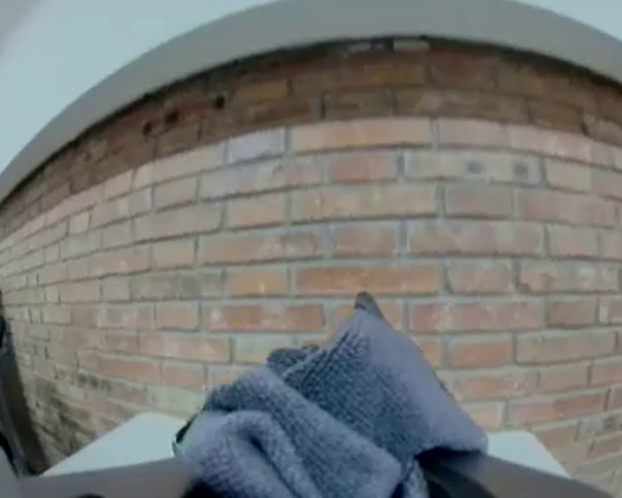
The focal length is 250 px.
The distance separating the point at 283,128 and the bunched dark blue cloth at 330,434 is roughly 47.6 centimetres.
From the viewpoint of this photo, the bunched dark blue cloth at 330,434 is 6.1 centimetres away.
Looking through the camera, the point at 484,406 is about 31.0 centimetres away.
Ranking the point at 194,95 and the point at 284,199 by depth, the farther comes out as the point at 194,95.
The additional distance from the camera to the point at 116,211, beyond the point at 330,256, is 14.1 centimetres.
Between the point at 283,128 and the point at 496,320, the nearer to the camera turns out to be the point at 496,320.
